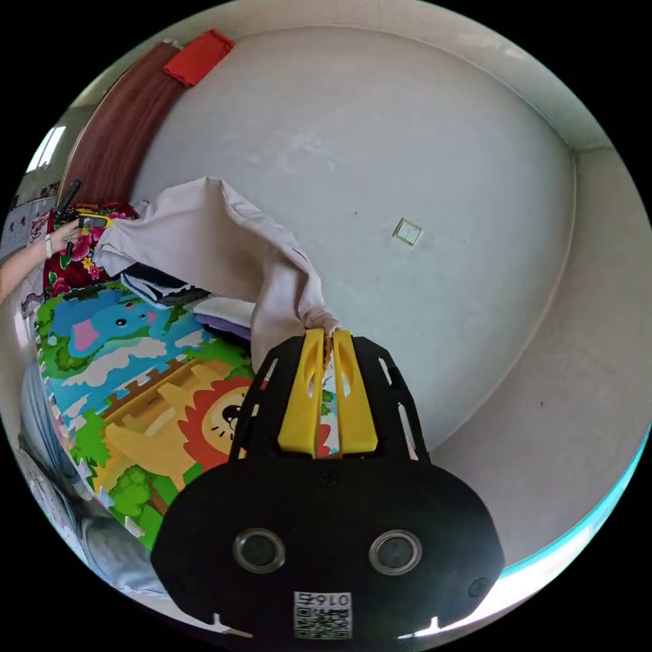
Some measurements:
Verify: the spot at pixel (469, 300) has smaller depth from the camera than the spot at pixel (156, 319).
no
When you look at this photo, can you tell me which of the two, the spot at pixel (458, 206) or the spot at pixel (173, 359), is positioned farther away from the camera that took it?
the spot at pixel (458, 206)
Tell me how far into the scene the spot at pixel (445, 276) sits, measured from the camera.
about 1.086 m
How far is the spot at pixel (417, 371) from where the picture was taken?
about 1.343 m
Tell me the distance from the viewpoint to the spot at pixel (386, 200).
about 0.970 m
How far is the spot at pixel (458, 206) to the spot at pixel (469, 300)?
about 0.645 m
